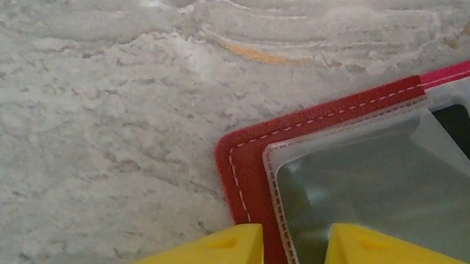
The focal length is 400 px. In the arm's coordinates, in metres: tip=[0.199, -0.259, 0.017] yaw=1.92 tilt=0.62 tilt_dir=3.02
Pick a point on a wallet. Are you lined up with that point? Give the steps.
Wallet: pixel (441, 158)
Where the gripper would land if it went straight down: (295, 243)
Offset right in the picture ≈ 0.040 m
Offset up in the picture ≈ 0.019 m
Picture right, in the arm's axes = (cos(yaw), sin(yaw)) = (cos(1.92), sin(1.92)) = (-0.342, 0.940)
Picture up, in the arm's axes = (-sin(yaw), cos(yaw)) = (-0.940, -0.342)
Move = offset right × picture right + offset up × picture up = 0.040 × (-0.342, 0.940) + 0.019 × (-0.940, -0.342) = (-0.032, 0.031) m
New position = tip + move = (0.199, -0.259) + (-0.032, 0.031) = (0.167, -0.228) m
Length of the move = √((-0.032)² + 0.031²) = 0.045 m
Lined up (within 0.02 m)? 0.045 ≥ 0.02, so no
